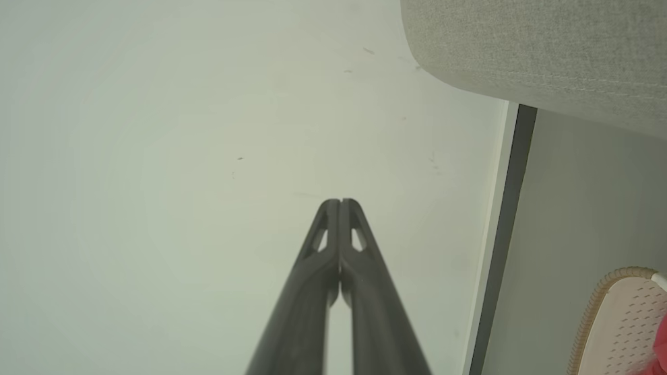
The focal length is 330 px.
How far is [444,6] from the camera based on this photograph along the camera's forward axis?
11.01 inches

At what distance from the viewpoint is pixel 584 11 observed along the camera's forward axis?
147 mm

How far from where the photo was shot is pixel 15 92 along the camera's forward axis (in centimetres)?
55.7

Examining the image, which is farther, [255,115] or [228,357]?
[228,357]

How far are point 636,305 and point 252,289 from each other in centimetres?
69.6

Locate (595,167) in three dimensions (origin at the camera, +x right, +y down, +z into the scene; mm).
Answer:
(433, -34, 508)

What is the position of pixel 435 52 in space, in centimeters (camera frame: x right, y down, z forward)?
(10.7, -14.2, 34.0)

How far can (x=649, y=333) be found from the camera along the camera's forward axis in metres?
0.377

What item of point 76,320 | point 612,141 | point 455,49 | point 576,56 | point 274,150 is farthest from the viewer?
point 76,320

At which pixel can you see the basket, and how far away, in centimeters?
(616, 328), 37.4 centimeters

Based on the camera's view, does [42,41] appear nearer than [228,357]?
Yes

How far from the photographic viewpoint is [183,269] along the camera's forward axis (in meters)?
0.727

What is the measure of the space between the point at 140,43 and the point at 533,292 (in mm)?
894

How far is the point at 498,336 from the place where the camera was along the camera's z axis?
809mm

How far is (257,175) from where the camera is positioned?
0.653 m

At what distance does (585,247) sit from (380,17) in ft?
1.754

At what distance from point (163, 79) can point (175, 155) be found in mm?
137

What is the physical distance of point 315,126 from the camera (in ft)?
2.039
